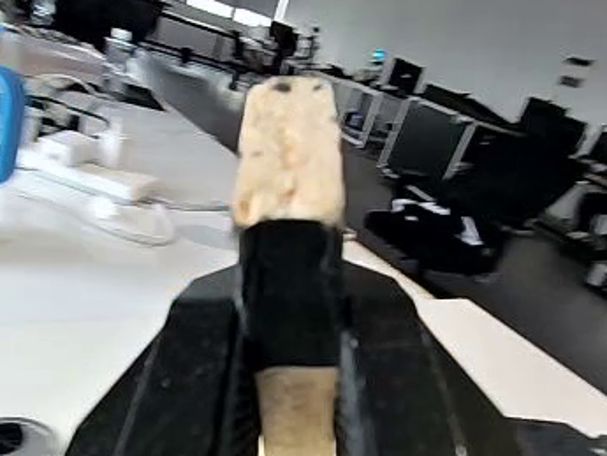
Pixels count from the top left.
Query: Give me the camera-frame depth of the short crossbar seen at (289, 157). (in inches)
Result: About 2.8 inches
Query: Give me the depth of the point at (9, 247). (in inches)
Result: About 20.7 inches
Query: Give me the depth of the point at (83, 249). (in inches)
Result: About 22.6 inches
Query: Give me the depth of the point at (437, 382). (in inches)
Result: About 2.4 inches
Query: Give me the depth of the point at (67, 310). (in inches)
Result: About 18.2 inches
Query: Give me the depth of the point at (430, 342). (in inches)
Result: About 2.7 inches
